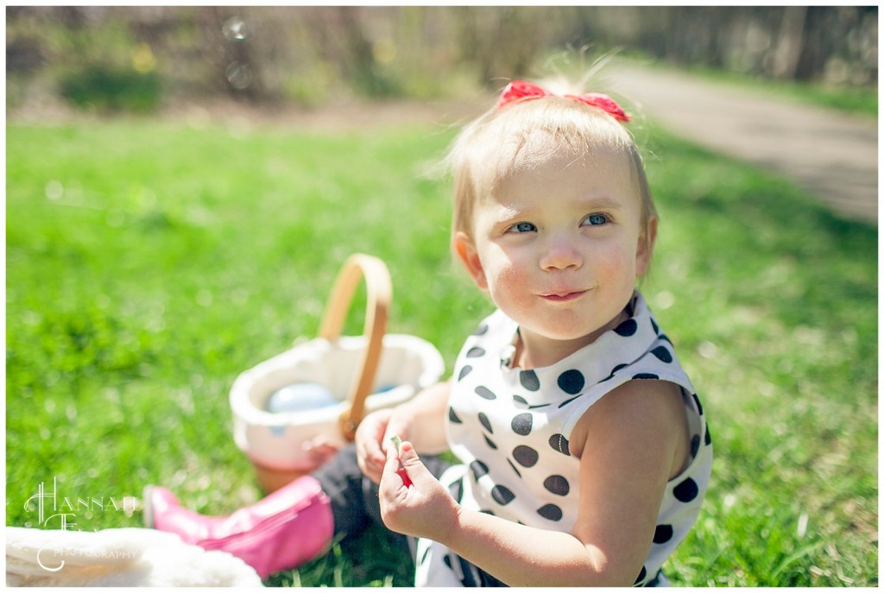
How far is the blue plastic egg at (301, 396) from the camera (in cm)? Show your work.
Opposite edges: (265, 406), (337, 400)
True size ≈ 6.8 cm
Size in the image = √((337 - 265)² + (406 - 400)²) = 72 px
Focal length ≈ 1030 px
Depth = focal length × true size / size in the image = 1030 × 6.8 / 72 = 97.3 cm
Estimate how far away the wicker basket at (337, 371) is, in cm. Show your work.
Opposite edges: (257, 479), (439, 350)
True size ≈ 19.9 cm
Size in the image = √((439 - 257)² + (479 - 350)²) = 223 px
Depth = focal length × true size / size in the image = 1030 × 19.9 / 223 = 91.9 cm
